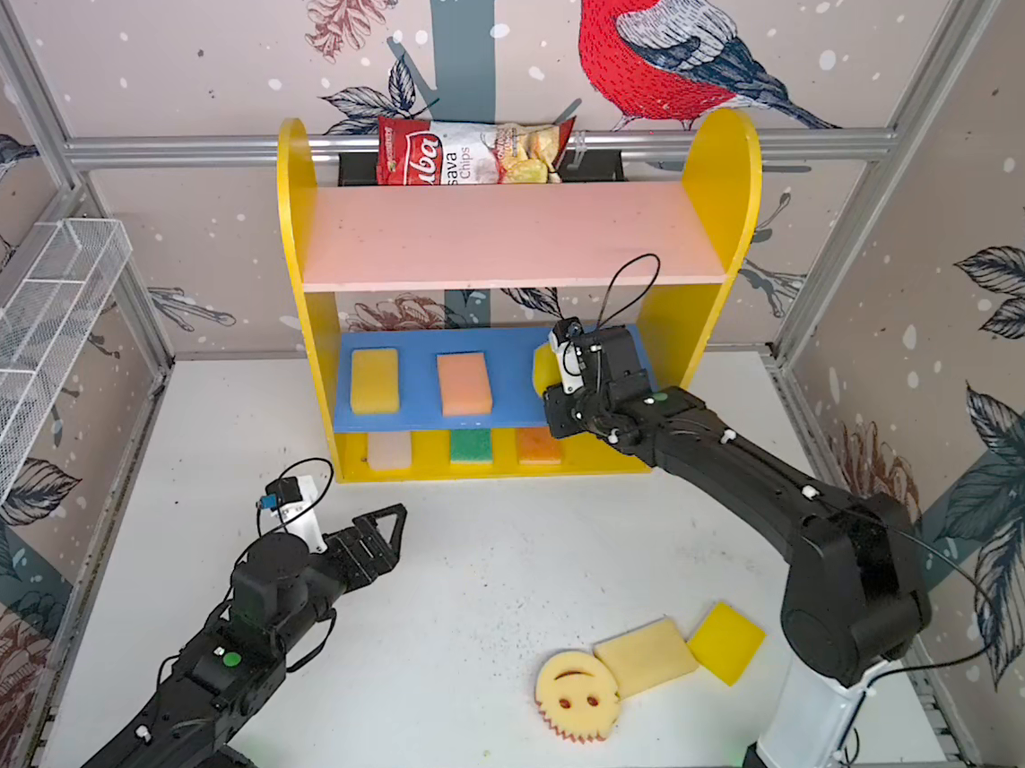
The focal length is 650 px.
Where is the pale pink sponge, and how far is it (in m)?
(388, 450), 1.048 m
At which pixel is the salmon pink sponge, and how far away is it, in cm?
(464, 381), 96.7 cm
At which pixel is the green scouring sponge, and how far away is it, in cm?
(469, 445), 106.7 cm
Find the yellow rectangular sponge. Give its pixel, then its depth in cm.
(375, 380), 97.6 cm
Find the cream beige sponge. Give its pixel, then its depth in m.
(648, 655), 0.858 m
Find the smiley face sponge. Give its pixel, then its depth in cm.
(578, 695), 81.4 cm
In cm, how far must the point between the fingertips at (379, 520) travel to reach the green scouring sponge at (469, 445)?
30.9
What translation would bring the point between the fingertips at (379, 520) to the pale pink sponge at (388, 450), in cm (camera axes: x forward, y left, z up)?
25.4, 0.9, 6.9
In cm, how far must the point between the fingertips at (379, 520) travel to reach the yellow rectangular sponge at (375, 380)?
25.7
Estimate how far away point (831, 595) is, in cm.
48.3
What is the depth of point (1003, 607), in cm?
79.5
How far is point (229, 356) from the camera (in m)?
1.259
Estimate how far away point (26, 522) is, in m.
0.888
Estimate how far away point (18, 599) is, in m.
0.868
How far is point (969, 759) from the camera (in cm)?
83.4
